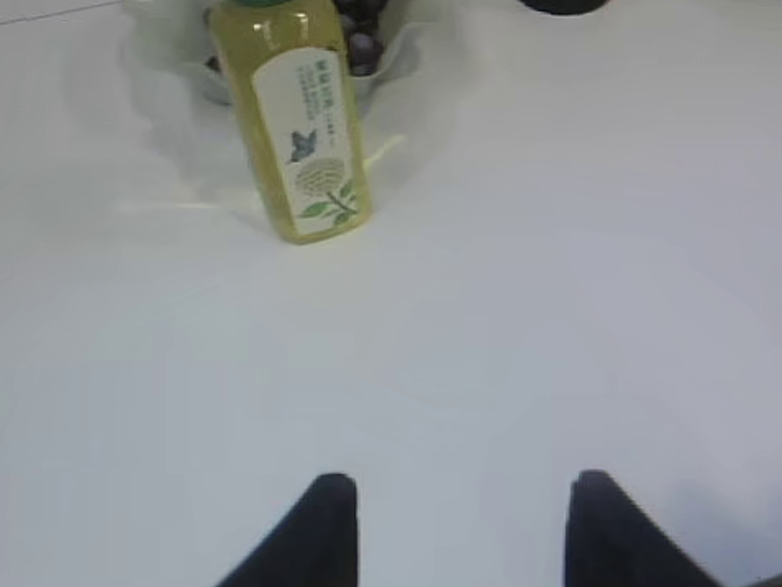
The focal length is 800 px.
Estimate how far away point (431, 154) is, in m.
0.532
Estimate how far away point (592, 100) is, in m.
0.564
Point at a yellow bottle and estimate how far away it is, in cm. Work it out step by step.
Location: (276, 23)
Edges: (235, 103), (348, 74)
Apparent size = sqrt((348 - 235)**2 + (103 - 74)**2) = 117 px
Physical size ~ 5.8 cm
Distance from the camera = focal length * physical size / apparent size = 800 * 5.8 / 117 = 39.7 cm
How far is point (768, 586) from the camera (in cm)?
35.6
